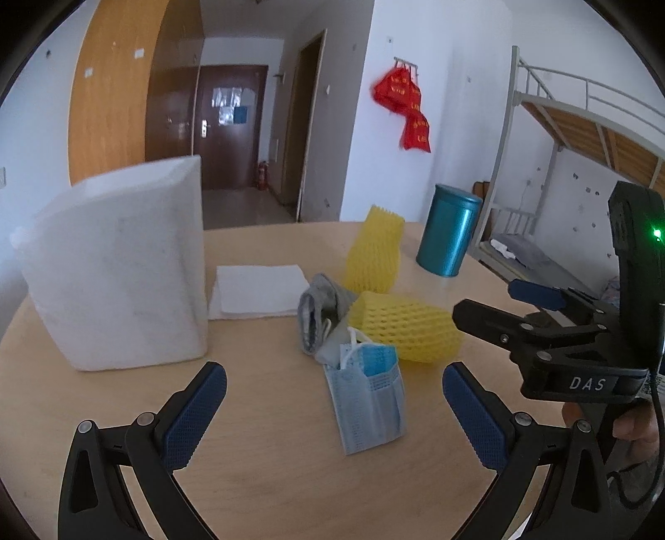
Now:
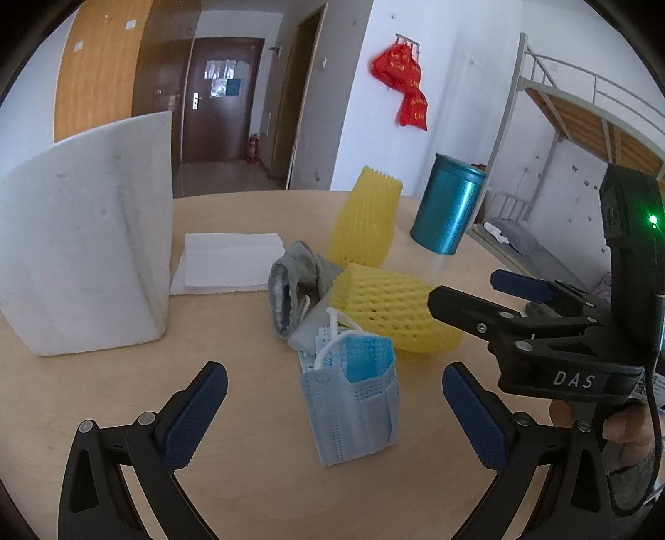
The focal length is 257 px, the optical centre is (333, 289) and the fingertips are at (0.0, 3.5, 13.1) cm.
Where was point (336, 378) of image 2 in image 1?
[356, 375]
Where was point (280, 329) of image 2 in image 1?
[308, 346]
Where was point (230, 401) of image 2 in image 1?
[266, 405]
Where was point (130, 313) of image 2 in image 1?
[179, 334]
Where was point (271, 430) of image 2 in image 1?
[302, 428]
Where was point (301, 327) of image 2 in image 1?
[325, 345]
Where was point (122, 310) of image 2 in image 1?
[173, 331]
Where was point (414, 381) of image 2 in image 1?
[419, 387]
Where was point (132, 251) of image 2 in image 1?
[186, 283]
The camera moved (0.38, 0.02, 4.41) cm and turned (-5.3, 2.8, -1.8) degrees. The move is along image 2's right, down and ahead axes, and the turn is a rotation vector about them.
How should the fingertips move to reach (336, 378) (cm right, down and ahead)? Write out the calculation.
Same point in image 1: (356, 375)
Lens distortion: small
Without the rotation = (356, 375) rotated by (5.3, -2.8, 1.8) degrees = (341, 350)
Disparity in y = 350 - 378 = -28 px
Pixels from centre = 350 - 289 = 61 px
Depth = (focal length * move down - pixels from centre * move ahead) / disparity = (257 * 0.02 - 61 * 4.41) / (-28) = (5.14 - 269.01) / (-28) = -263.87 / (-28) = 9.4 cm
Right of the camera = (x - centre x) * depth / focal length = (336 - 333) * 9.4 / 257 = 0.1 cm
Down from the camera = (y - centre y) * depth / focal length = (378 - 289) * 9.4 / 257 = 3.3 cm
From the fingertips = (right, down, depth) - fingertips = (0.1, 3.3, 9.4) - (0.0, 3.5, 13.1) = (0.1, -0.2, -3.7) cm
Between the fingers? maybe
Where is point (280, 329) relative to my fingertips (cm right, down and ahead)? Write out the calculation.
Same point in image 1: (308, 346)
Lens distortion: small
Without the rotation = (308, 346) rotated by (5.3, -2.8, 1.8) degrees = (294, 321)
Disparity in x = 294 - 280 = 14 px
Pixels from centre = 294 - 333 = -39 px
Depth = (focal length * move right - pixels from centre * move ahead) / disparity = (257 * 0.38 - (-39) * 4.41) / 14 = (97.66 - (-171.99)) / 14 = 269.65 / 14 = 19.3 cm
Right of the camera ~ -4.1 cm
Down from the camera ~ 3.1 cm
From the fingertips = (right, down, depth) - fingertips = (-4.1, 3.1, 19.3) - (0.0, 3.5, 13.1) = (-4.1, -0.4, 6.2) cm
Between the fingers? no
